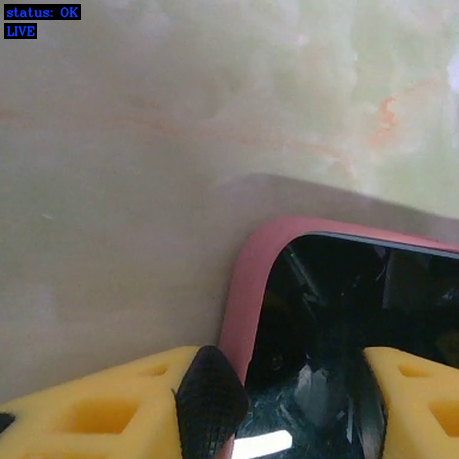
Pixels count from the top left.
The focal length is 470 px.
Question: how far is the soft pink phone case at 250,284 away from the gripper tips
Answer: Around 0.5 in to the soft pink phone case at 250,284.

